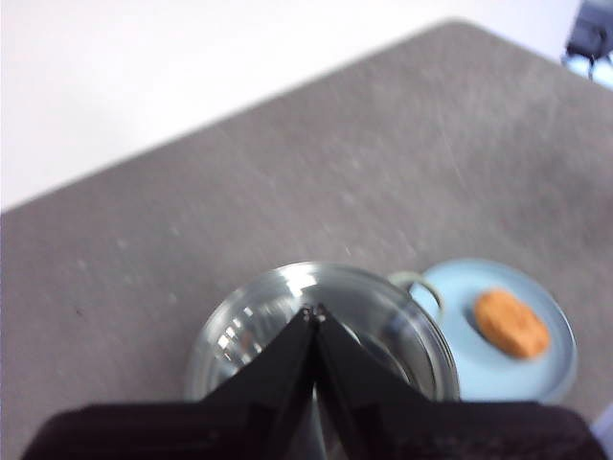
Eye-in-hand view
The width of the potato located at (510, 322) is 6.5 centimetres.
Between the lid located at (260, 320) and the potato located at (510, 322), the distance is 29.6 centimetres.
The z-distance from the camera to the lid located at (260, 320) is 46.2 centimetres.
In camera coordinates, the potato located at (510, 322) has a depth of 51.7 centimetres.
